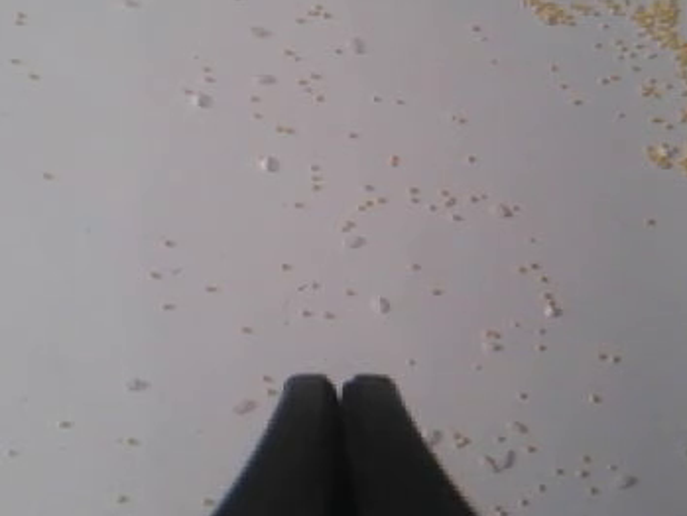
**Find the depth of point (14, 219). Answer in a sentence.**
Point (14, 219) is at a depth of 251 mm.

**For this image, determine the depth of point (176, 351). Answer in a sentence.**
The distance between the lens and point (176, 351) is 255 mm.

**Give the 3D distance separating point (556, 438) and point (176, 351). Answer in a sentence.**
In the real scene, point (556, 438) and point (176, 351) are separated by 107 mm, point to point.

